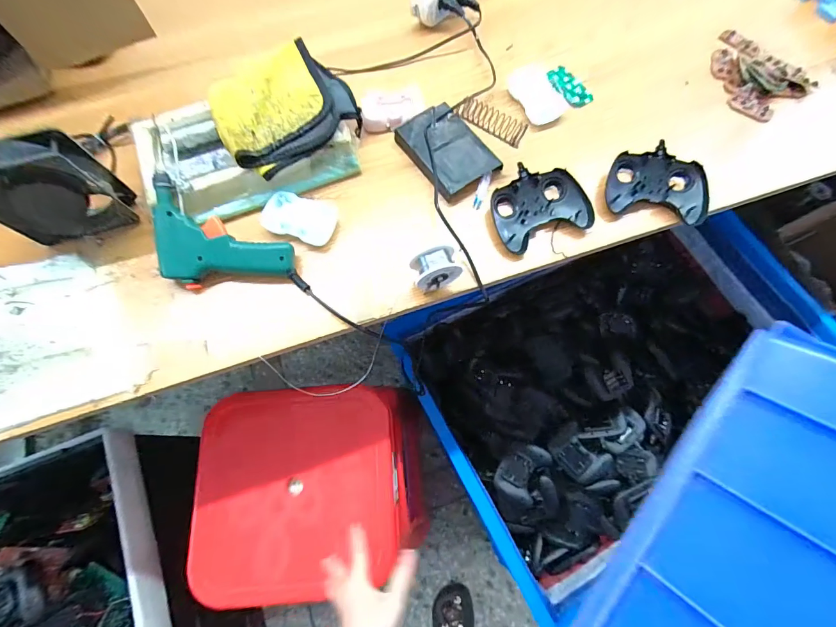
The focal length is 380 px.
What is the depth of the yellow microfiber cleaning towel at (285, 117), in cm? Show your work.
Opposite edges: (224, 146), (346, 83)
True size: about 17.2 cm
Size in the image = sqrt((346 - 224)^2 + (146 - 83)^2) = 137 px
Distance = focal length * true size / size in the image = 380 * 17.2 / 137 = 47.7 cm
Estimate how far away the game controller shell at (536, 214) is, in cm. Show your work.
Opposite edges: (494, 227), (584, 191)
True size: about 12.2 cm
Size in the image = sqrt((584 - 494)^2 + (227 - 191)^2) = 97 px
Distance = focal length * true size / size in the image = 380 * 12.2 / 97 = 47.8 cm
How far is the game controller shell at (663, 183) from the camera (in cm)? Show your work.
Opposite edges: (605, 187), (708, 186)
True size: about 13.3 cm
Size in the image = sqrt((708 - 605)^2 + (187 - 186)^2) = 103 px
Distance = focal length * true size / size in the image = 380 * 13.3 / 103 = 49.1 cm
